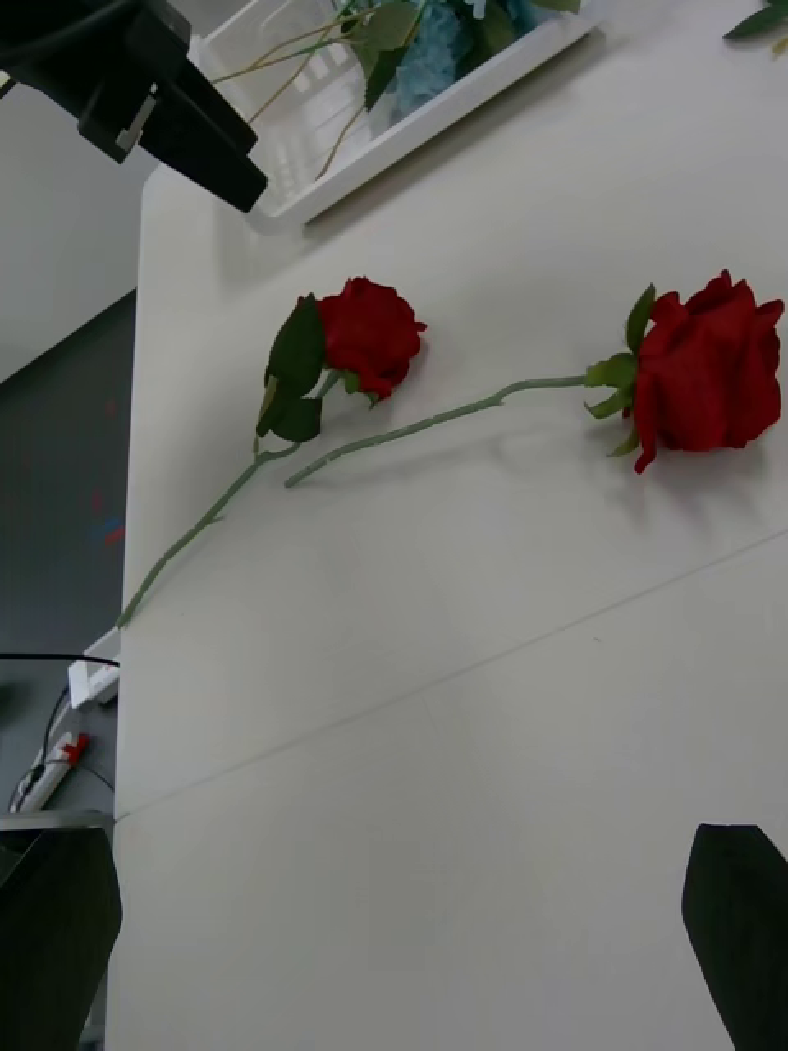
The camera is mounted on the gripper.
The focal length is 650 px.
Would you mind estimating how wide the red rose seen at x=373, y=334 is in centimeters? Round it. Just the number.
7

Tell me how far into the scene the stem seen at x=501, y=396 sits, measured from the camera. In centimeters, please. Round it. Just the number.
37

